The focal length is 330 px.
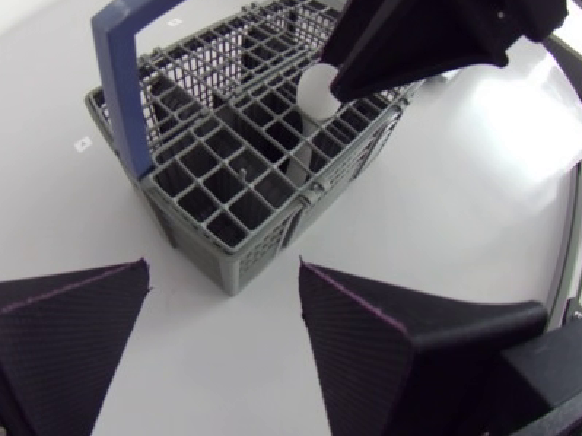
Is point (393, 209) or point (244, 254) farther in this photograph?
point (393, 209)

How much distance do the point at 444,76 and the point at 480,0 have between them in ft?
1.072

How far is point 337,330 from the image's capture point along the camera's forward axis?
0.248 ft

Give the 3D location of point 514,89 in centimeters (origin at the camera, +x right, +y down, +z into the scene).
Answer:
(40.7, -20.9, 45.8)

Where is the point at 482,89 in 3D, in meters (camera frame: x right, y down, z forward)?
(0.311, -0.189, 0.433)

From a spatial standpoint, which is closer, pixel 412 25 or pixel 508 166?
pixel 412 25

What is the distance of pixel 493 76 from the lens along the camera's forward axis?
0.460 meters

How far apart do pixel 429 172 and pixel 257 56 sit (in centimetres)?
22.9

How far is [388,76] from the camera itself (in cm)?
12.9

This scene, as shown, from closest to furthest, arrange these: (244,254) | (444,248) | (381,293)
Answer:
(381,293)
(244,254)
(444,248)

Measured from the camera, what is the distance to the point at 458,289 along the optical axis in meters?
0.292

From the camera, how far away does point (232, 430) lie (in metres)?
0.214

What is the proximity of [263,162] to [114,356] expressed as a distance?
0.124m

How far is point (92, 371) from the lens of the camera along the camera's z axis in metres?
0.064

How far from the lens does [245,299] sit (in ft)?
0.850

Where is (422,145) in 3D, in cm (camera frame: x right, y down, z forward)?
(15.4, -8.0, 35.7)

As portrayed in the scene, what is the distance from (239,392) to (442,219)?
0.251 m

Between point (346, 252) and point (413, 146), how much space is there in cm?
15.7

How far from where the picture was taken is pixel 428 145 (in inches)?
14.14

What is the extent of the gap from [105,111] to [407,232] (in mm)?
276

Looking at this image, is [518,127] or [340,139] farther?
[518,127]

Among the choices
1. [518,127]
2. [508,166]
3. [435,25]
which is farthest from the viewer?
[518,127]

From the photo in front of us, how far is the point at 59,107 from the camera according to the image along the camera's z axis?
304 millimetres
